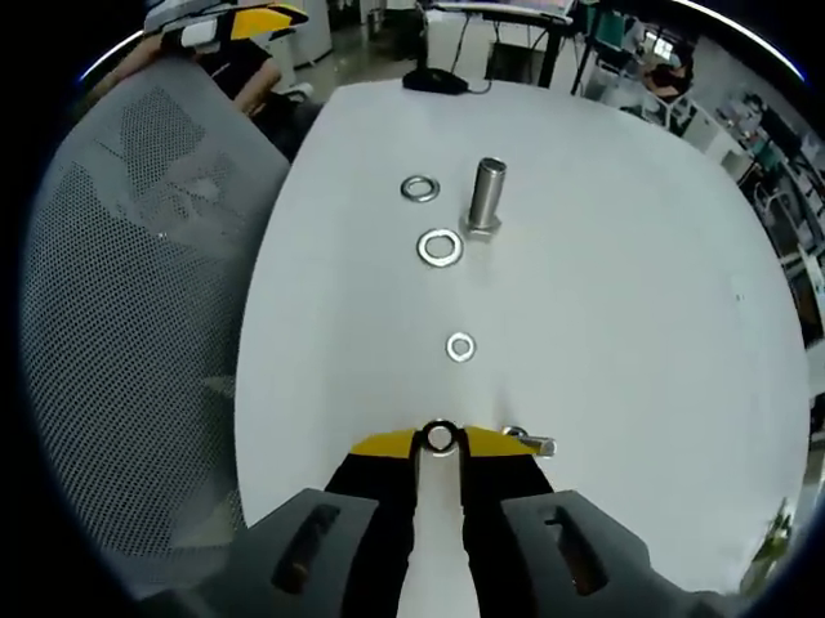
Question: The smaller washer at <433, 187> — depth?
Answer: 24.0 centimeters

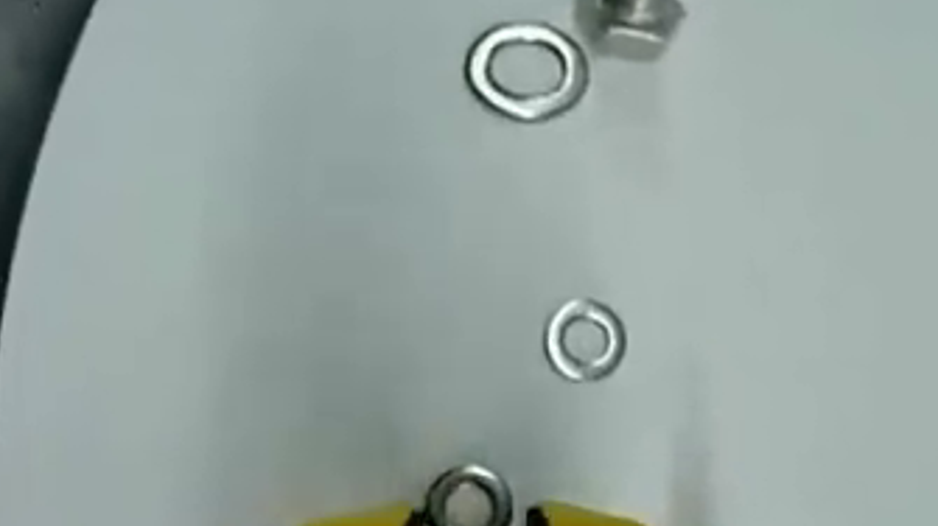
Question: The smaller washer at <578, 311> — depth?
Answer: 14.2 centimeters

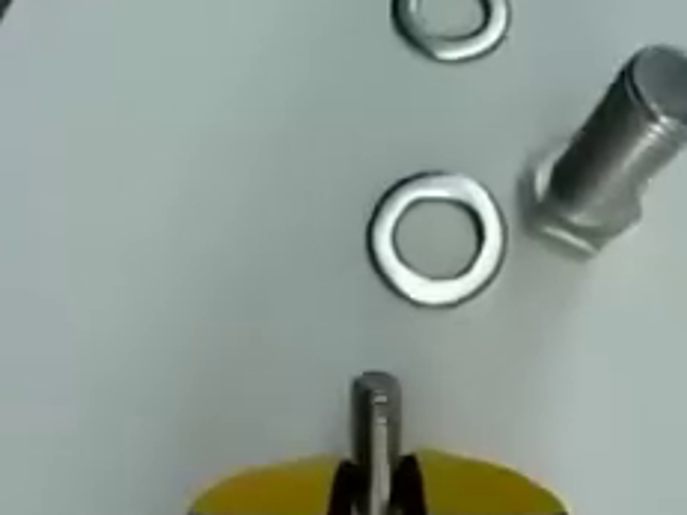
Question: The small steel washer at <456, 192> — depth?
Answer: 16.9 centimeters

